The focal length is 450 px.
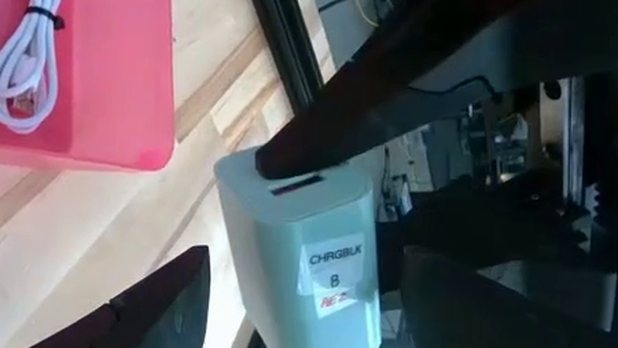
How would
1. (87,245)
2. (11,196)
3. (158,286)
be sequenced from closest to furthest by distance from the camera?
(158,286) → (11,196) → (87,245)

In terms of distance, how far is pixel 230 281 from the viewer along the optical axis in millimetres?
379

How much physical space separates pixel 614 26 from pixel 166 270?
0.096 metres

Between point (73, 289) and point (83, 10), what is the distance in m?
0.162

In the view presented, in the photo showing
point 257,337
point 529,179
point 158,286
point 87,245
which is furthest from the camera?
point 257,337

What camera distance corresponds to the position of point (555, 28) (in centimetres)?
9.1

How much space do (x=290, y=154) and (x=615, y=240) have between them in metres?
0.111

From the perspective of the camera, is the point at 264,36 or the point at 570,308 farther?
the point at 264,36

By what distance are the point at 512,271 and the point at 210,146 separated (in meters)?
0.289

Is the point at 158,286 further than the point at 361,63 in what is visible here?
No

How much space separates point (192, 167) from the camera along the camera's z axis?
34.9 cm

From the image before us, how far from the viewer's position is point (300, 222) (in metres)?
0.088

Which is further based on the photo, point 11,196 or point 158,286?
point 11,196

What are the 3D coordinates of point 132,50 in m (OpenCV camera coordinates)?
(-0.097, -0.068, 0.242)

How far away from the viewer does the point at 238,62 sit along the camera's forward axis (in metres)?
0.428

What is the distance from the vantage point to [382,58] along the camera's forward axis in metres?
0.108

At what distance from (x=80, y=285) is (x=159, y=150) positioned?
9.3 centimetres

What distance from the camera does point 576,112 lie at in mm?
124

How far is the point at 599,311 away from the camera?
0.402 ft

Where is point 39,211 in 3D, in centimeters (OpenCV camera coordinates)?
(-14.2, 1.9, 22.4)

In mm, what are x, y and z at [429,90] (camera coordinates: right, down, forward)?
(25, -18, 98)

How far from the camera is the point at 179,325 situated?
76 millimetres

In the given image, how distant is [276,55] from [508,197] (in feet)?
1.268
